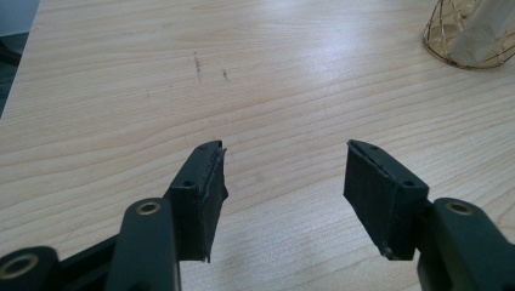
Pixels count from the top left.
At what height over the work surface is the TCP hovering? The drop is 4.8 cm.
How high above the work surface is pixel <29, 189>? Its height is 0.0 cm.
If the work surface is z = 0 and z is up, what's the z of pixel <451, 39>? Its height is 1.7 cm.
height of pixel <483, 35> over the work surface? Its height is 2.8 cm.
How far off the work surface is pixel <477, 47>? It's 1.8 cm up.
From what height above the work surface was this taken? It's 14.5 cm up.
